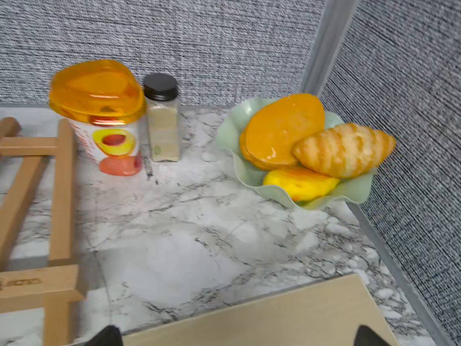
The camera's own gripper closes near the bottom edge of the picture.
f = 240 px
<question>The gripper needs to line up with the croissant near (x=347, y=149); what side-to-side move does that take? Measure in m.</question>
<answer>right: 0.142 metres</answer>
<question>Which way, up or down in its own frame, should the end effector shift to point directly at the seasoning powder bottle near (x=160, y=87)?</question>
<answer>up</answer>
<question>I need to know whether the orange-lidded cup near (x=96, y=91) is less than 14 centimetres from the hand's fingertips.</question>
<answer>no</answer>
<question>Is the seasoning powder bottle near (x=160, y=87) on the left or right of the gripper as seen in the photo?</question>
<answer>left</answer>
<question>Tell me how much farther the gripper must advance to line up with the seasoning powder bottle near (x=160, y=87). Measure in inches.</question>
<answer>about 10.3 inches</answer>
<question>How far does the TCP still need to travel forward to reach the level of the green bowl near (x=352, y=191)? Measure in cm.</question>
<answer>about 23.6 centimetres</answer>
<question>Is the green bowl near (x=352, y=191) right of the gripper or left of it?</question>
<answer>right</answer>
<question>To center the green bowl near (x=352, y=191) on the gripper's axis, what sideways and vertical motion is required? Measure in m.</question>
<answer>right: 0.152 metres; down: 0.039 metres</answer>
